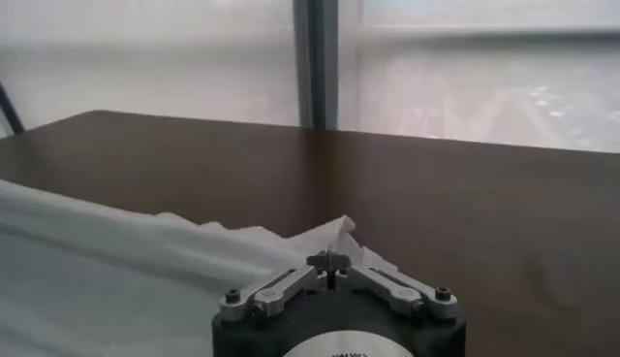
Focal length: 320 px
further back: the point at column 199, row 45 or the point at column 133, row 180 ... the point at column 199, row 45
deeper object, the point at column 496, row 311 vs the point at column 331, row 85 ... the point at column 331, row 85
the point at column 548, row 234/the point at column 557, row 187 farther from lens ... the point at column 557, row 187
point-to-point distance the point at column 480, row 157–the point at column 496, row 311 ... 28.5 cm
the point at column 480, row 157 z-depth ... 47.8 cm
